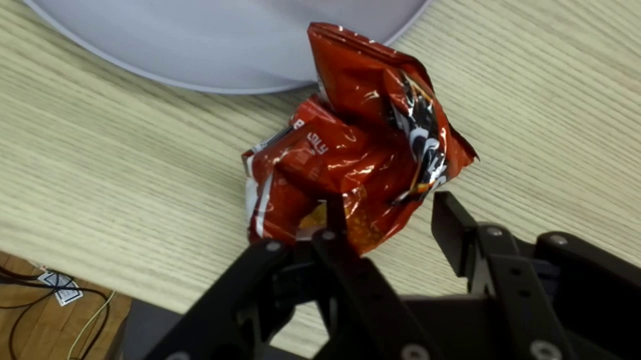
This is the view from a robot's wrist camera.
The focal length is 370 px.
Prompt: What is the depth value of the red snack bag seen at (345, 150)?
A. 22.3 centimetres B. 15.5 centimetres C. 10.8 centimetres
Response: B

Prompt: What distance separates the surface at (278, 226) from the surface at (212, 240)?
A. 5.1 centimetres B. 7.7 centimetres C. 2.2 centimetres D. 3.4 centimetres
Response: B

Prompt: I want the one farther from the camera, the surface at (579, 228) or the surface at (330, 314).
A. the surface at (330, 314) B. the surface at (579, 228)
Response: B

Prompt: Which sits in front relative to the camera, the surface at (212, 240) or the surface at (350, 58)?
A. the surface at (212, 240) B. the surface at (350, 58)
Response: B

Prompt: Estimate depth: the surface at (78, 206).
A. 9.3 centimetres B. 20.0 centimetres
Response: B

